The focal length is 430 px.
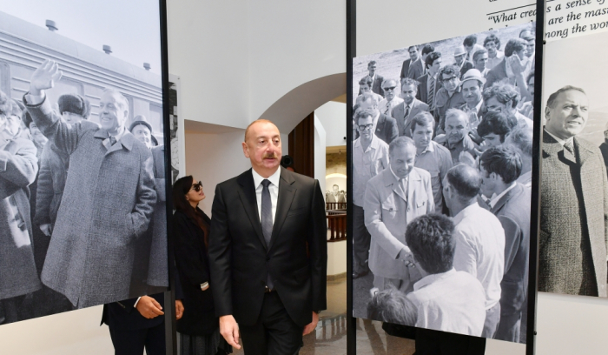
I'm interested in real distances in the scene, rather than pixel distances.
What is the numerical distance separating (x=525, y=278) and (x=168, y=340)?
1.83 m

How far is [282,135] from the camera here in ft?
17.3

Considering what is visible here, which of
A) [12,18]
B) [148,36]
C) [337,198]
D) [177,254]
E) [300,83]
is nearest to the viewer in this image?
[12,18]

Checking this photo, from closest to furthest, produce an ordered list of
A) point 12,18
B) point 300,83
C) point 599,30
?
point 12,18 < point 599,30 < point 300,83

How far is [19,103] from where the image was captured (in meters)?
1.65

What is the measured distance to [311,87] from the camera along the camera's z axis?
175 inches

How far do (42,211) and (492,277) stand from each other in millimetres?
2045

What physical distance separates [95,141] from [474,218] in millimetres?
1839

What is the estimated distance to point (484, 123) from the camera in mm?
2117

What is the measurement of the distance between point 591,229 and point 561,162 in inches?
17.7

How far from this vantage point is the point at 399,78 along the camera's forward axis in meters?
2.31

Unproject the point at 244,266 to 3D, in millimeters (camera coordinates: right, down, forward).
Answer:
(-314, 469, 2258)

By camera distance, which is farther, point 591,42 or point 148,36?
point 591,42

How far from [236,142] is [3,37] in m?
3.26

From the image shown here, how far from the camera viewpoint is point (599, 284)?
2.68 m

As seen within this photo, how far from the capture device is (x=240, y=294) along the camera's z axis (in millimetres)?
2252

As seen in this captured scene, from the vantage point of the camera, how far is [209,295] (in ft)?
11.6

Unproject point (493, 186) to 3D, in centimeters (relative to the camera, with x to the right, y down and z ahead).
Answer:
(93, 4, 210)

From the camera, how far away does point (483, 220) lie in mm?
2123

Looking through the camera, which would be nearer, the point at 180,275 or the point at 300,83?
the point at 180,275

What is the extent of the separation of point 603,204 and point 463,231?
1.13 m

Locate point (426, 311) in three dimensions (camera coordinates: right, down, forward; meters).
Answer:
(0.64, 0.70, 2.24)

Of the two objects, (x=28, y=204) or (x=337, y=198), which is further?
(x=337, y=198)
